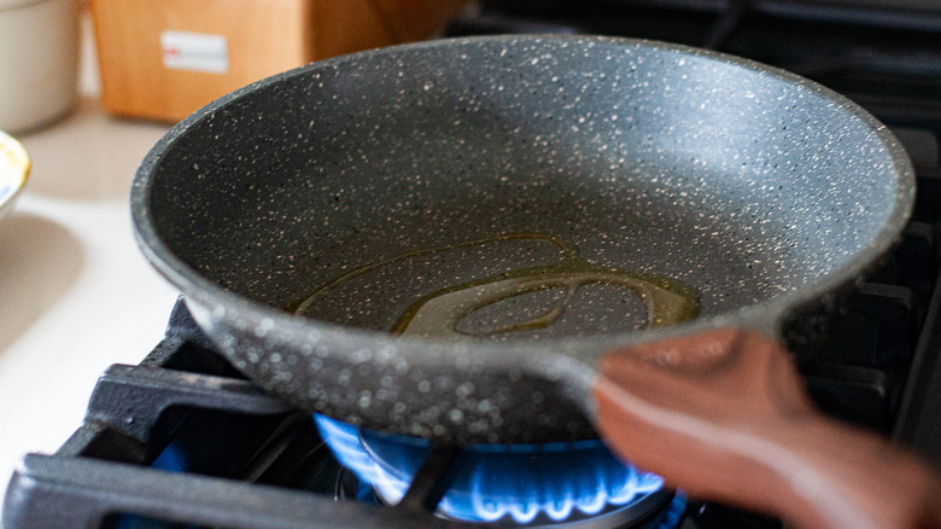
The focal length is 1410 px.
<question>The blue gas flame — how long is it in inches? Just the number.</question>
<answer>3.9</answer>
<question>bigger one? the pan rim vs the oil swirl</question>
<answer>pan rim</answer>
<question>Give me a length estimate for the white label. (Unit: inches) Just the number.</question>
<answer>1.2</answer>
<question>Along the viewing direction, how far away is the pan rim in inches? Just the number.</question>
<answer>14.2</answer>
